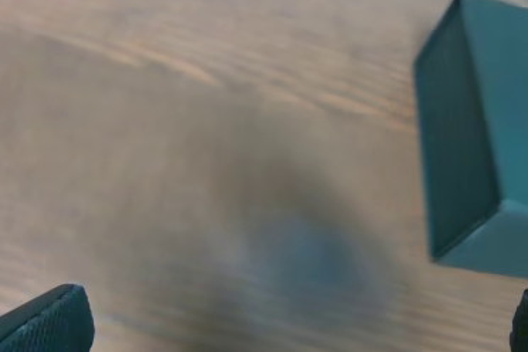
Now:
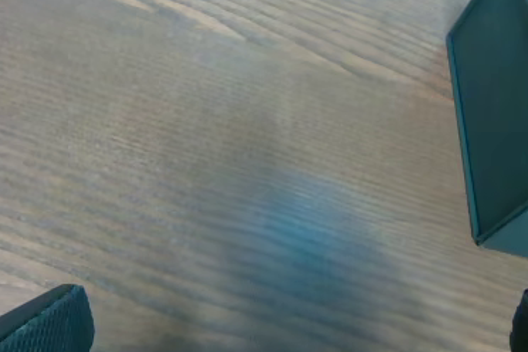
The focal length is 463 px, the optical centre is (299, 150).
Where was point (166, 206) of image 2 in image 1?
[162, 248]
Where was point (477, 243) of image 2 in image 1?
[433, 261]
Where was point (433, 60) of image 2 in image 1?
[399, 88]
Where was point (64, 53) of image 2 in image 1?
[68, 114]
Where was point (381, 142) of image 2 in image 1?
[348, 174]
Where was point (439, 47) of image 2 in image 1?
[405, 75]
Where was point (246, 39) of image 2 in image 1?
[227, 85]
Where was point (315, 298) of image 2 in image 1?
[290, 320]
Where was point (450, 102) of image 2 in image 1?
[414, 130]
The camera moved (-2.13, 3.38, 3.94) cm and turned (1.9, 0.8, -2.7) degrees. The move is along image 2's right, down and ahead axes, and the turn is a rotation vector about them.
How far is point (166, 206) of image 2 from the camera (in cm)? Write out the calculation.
In image 1: (162, 248)
Lens distortion: small
With the camera's turn undone = (162, 248) rotated by (-1.9, -0.8, 2.7) degrees = (149, 258)
Disparity in y = 258 − 206 = 52 px
Pixels from centre = 258 − 150 = 108 px
Depth = (focal length × move down − pixels from centre × move ahead) ÷ disparity = (463 × 3.38 − 108 × 3.94) ÷ 52 = (1564.94 − 425.52) ÷ 52 = 1139.42 ÷ 52 = 21.9 cm
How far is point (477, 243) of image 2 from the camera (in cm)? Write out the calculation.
In image 1: (433, 261)
Lens distortion: small
With the camera's turn undone = (433, 261) rotated by (-1.9, -0.8, 2.7) degrees = (421, 283)
Disparity in x = 421 − 477 = -56 px
Pixels from centre = 421 − 299 = 122 px
Depth = (focal length × move right − pixels from centre × move ahead) ÷ disparity = (463 × (-2.13) − 122 × 3.94) ÷ (-56) = (-986.19 − 480.68) ÷ (-56) = -1466.87 ÷ (-56) = 26.2 cm
